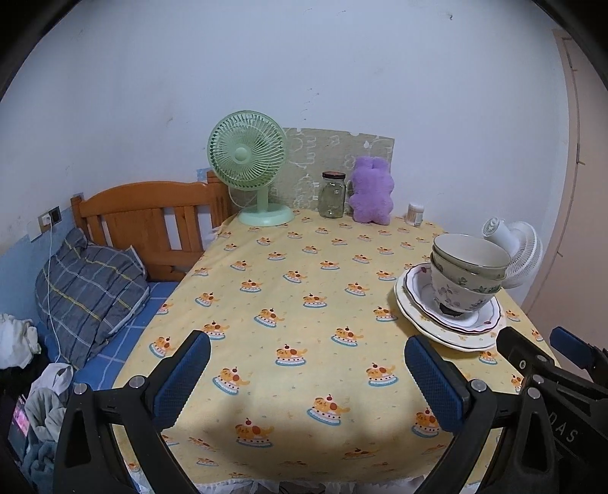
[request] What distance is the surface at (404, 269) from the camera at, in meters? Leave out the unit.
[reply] 0.479
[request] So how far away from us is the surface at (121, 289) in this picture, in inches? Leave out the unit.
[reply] 27.2
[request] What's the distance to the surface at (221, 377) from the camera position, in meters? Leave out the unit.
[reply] 0.245
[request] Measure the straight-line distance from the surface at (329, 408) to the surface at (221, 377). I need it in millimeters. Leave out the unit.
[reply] 131
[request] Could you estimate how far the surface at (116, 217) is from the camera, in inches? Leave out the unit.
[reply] 31.6
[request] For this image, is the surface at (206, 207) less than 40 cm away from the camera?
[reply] No.
